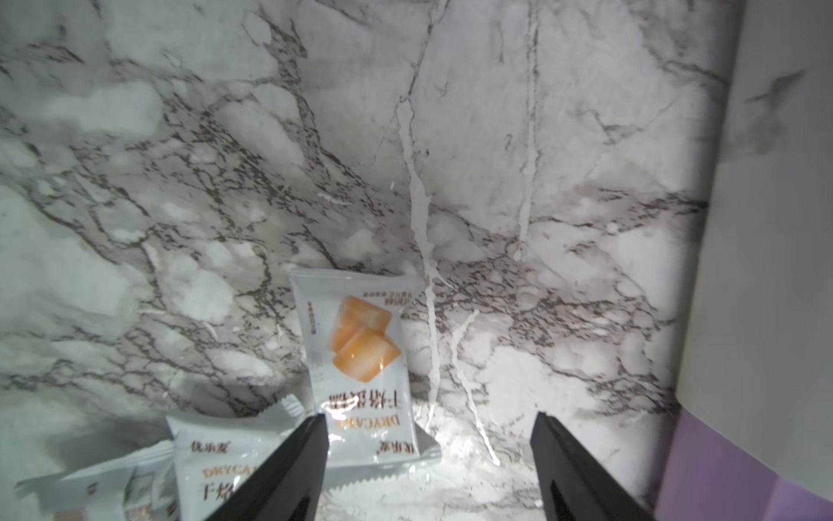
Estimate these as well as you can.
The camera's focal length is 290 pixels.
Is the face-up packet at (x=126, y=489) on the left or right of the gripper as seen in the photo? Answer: left
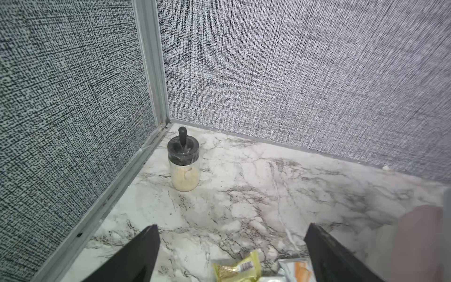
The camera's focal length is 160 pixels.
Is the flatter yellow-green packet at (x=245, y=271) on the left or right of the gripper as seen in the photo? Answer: right
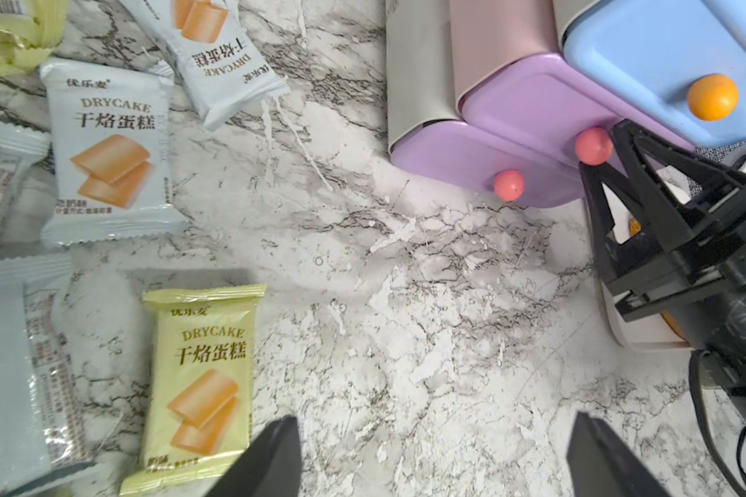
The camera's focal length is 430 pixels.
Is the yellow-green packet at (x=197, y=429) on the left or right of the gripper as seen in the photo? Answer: left
